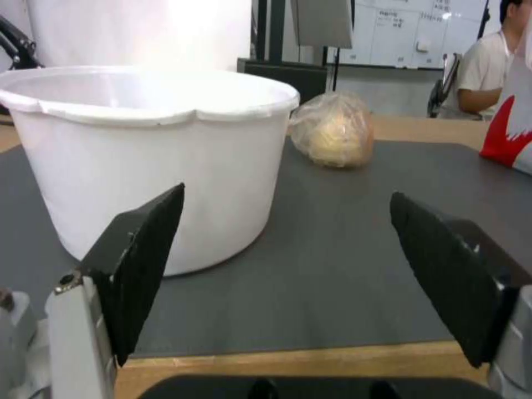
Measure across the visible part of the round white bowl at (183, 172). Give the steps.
Real size ≈ 17.3 cm
Edges: (31, 165), (277, 177)
Apparent size = √((277 - 31)² + (177 - 165)²) = 246 px
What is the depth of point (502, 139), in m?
0.453
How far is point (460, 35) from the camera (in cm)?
272.2
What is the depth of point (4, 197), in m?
0.256
